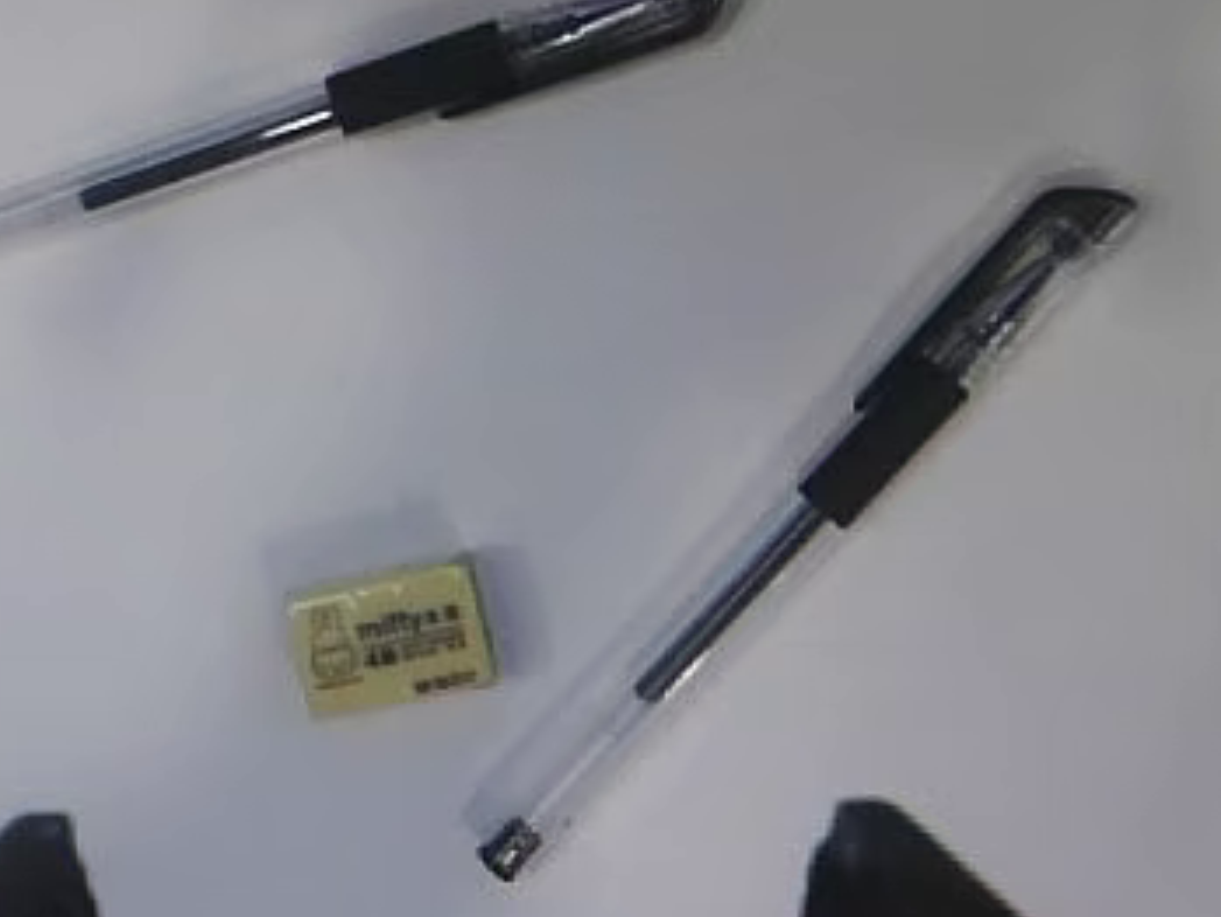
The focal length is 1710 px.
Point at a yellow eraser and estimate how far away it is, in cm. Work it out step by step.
Location: (397, 635)
Edge pixels: (294, 658), (486, 620)
Apparent size = sqrt((486 - 294)**2 + (658 - 620)**2) = 196 px
Physical size ~ 3.3 cm
Distance = focal length * physical size / apparent size = 1710 * 3.3 / 196 = 28.8 cm
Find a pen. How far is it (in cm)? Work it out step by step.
Location: (1065, 222)
Edge pixels: (481, 858), (1105, 186)
Apparent size = sqrt((1105 - 481)**2 + (858 - 186)**2) = 917 px
Physical size ~ 15.1 cm
Distance = focal length * physical size / apparent size = 1710 * 15.1 / 917 = 28.2 cm
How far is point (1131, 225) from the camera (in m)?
0.28
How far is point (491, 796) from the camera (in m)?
0.30
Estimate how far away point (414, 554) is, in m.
0.30
